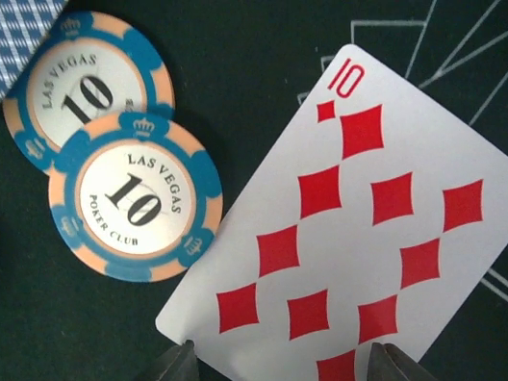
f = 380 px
If the robot picked up the chip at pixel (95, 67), it would carry it to the card by moving it to the right in the frame.
the on-screen vertical direction for getting the chip to the card is down
